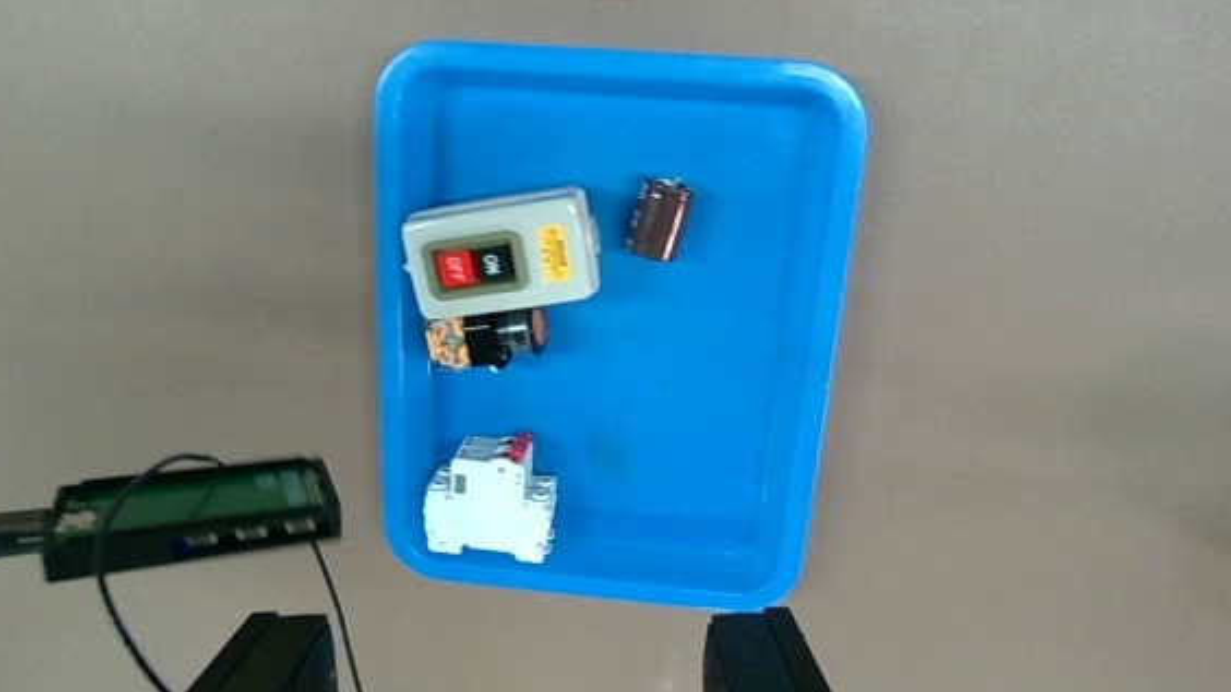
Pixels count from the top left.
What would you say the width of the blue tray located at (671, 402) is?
I'd put it at 26.2 centimetres.

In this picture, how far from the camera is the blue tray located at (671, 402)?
Approximately 52.7 centimetres.

